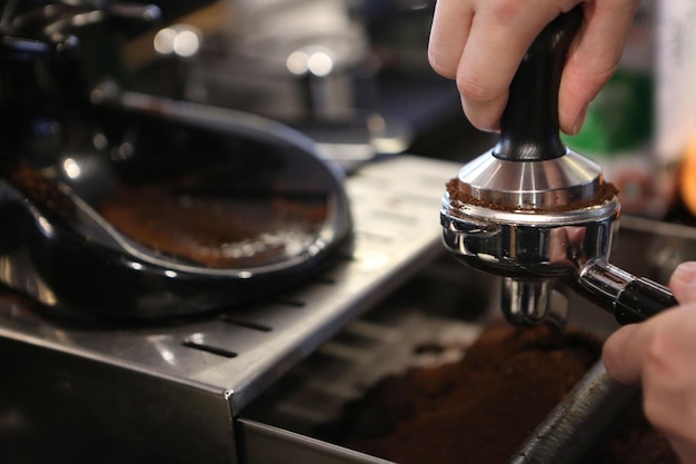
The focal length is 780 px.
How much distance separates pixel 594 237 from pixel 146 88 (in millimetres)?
772

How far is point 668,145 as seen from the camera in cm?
74

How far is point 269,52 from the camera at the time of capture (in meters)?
1.20

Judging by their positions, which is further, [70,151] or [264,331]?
[70,151]

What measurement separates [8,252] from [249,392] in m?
0.20

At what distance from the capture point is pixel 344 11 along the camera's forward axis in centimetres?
143

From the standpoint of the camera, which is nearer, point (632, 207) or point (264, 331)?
point (264, 331)

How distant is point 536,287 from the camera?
429 millimetres

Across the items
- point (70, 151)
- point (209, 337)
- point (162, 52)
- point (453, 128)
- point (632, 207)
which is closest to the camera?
point (209, 337)

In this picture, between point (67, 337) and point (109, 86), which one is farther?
point (109, 86)

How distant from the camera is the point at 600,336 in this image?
0.58 meters

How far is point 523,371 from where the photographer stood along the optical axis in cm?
51

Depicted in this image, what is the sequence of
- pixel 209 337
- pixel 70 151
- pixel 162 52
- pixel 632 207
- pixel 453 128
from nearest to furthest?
pixel 209 337, pixel 70 151, pixel 632 207, pixel 162 52, pixel 453 128

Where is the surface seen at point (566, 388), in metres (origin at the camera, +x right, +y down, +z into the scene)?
(0.14, 0.10, 0.49)

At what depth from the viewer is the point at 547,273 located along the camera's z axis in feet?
1.30

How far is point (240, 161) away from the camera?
0.67 meters

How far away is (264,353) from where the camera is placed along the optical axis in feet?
1.55

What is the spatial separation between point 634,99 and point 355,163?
0.28 meters

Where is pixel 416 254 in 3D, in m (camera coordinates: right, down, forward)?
(0.05, 0.02, 0.60)

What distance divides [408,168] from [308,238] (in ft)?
0.75

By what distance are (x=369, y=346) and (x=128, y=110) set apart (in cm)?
29

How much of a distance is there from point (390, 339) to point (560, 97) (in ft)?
1.01

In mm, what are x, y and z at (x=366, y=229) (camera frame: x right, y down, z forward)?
(15, -2, 645)
